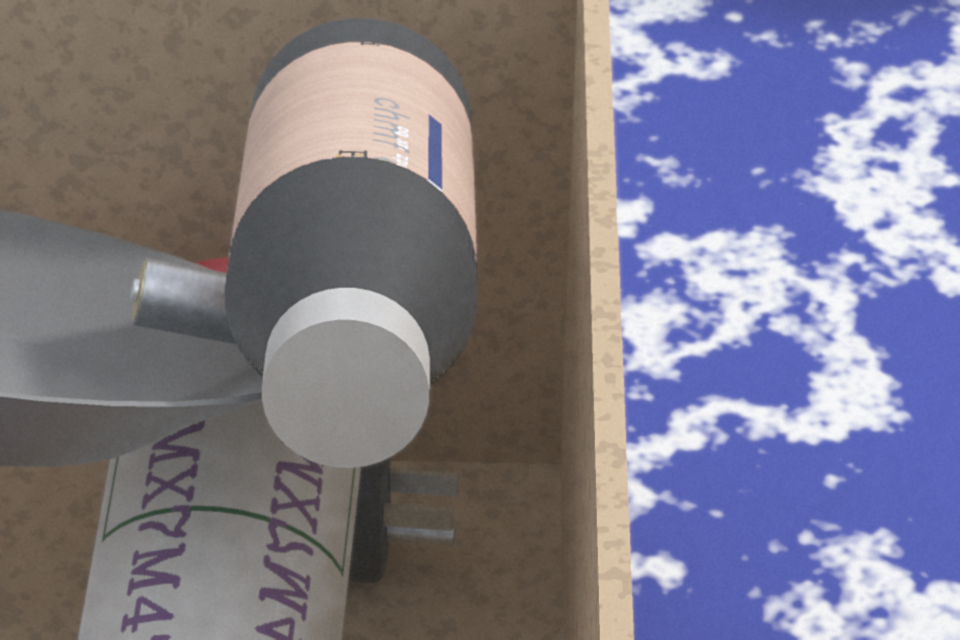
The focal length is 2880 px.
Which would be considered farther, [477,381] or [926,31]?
[926,31]

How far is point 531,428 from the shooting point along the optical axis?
0.740 m

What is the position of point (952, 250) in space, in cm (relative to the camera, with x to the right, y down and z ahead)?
(13.6, -2.0, 82.8)

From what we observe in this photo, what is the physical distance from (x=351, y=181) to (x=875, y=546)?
23.9 cm

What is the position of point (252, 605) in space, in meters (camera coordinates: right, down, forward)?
(-0.048, 0.060, 0.602)

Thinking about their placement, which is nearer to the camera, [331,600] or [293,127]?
[293,127]

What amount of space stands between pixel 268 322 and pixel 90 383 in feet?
0.309

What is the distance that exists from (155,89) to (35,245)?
48 millimetres

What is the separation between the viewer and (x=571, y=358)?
0.658 m

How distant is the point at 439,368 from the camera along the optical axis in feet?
1.787

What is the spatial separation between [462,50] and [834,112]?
0.793 feet

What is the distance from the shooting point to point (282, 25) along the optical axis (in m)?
0.666

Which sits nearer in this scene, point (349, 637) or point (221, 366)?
point (221, 366)

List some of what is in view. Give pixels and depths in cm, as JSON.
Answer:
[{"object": "bottle", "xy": [354, 238], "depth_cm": 53.1}]

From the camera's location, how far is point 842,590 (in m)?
0.715

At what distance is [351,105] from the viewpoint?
1.886 feet

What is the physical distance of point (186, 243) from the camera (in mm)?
705

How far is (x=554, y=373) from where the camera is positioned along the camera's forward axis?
28.68 inches
